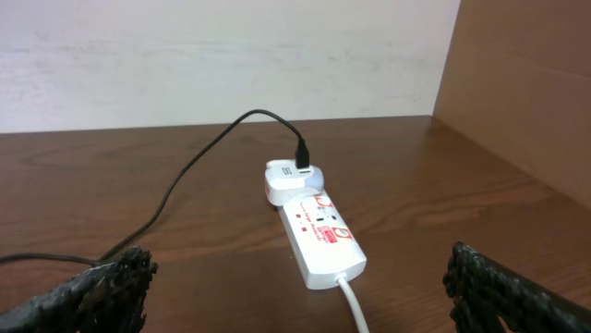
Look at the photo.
The spot at (553, 199) appears at a camera distance of 42.9cm.
The range from the camera to the spot at (358, 136) is 58.5cm.
The distance between the camera and the spot at (186, 213) comes out to 36.5cm.
